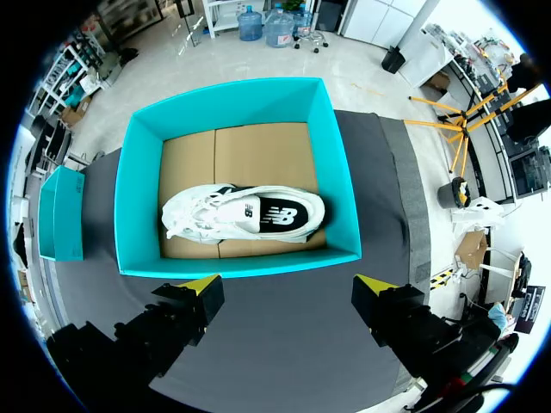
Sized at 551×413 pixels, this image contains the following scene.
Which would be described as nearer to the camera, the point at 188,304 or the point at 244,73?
the point at 188,304

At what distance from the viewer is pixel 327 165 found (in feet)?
0.970

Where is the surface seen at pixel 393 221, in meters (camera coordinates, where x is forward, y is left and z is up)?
(0.375, -0.243, -0.023)

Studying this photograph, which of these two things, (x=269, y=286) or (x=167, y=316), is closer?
(x=167, y=316)

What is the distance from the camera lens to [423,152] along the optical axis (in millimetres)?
1293

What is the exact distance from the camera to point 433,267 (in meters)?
1.187

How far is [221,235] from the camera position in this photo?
0.250 meters

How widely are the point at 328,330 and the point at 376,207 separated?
0.297m

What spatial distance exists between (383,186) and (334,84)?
4.707 feet

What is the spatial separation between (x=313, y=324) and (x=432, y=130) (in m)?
2.132

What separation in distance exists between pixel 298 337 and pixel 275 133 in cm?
44.9

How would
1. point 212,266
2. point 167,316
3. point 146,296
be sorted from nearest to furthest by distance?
point 167,316 < point 212,266 < point 146,296

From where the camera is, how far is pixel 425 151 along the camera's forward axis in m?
1.298

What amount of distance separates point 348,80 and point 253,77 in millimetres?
885

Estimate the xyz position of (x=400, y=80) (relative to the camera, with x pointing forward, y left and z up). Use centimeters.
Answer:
(144.8, -135.9, 160.1)

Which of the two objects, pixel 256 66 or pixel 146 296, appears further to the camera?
pixel 256 66

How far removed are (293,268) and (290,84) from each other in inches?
11.40

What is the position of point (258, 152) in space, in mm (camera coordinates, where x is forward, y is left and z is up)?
(360, 63, 123)

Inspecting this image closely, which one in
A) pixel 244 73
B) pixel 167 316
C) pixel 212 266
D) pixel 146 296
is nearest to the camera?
pixel 167 316

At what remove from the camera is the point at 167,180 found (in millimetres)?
336

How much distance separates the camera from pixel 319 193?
0.358m

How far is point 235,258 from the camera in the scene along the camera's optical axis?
0.314 metres

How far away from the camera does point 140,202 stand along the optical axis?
0.863ft
